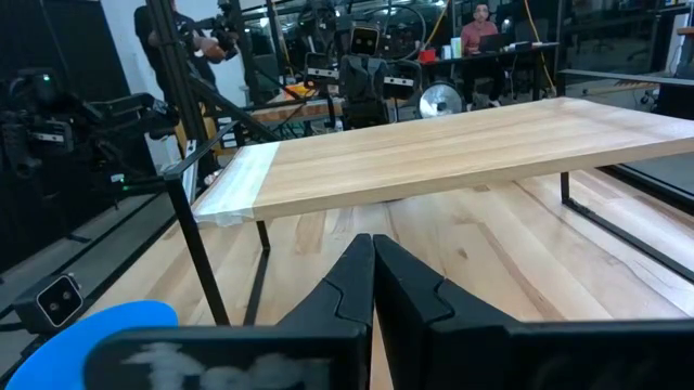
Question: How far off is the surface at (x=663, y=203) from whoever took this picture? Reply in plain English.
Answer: From where the picture was taken, the surface at (x=663, y=203) is about 451 mm away.

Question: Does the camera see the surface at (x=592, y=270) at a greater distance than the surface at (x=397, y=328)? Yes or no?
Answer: Yes.

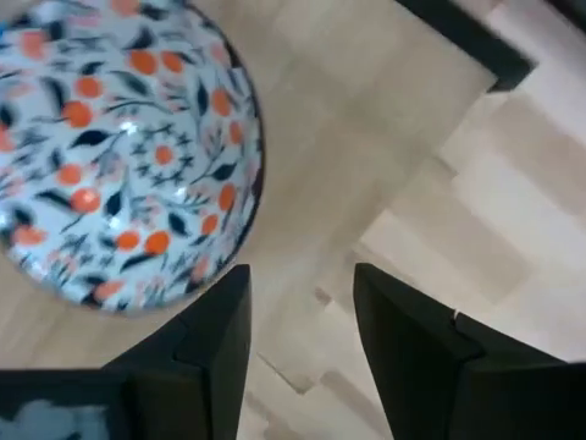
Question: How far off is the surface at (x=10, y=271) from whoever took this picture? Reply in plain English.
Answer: From where the picture was taken, the surface at (x=10, y=271) is about 223 mm away.

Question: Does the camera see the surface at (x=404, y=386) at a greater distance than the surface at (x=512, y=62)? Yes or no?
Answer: No.

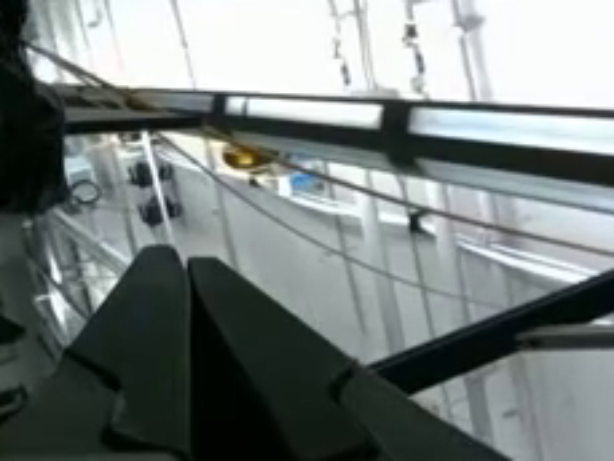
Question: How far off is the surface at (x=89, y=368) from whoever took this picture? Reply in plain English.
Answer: From where the picture was taken, the surface at (x=89, y=368) is about 72 mm away.

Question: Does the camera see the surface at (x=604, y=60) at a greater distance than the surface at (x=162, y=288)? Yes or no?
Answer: Yes.

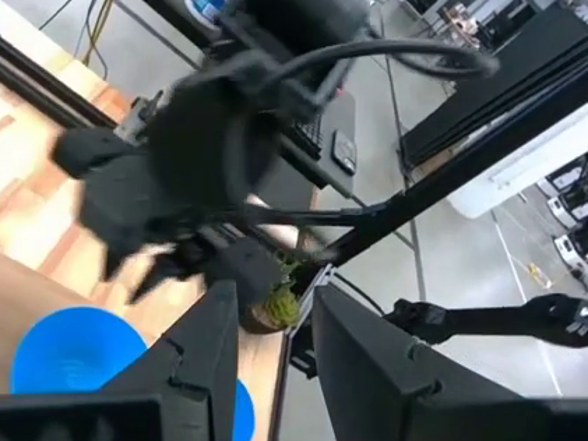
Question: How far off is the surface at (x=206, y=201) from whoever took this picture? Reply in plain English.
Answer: From where the picture was taken, the surface at (x=206, y=201) is about 245 mm away.

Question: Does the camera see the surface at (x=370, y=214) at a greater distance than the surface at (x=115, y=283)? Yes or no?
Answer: Yes.

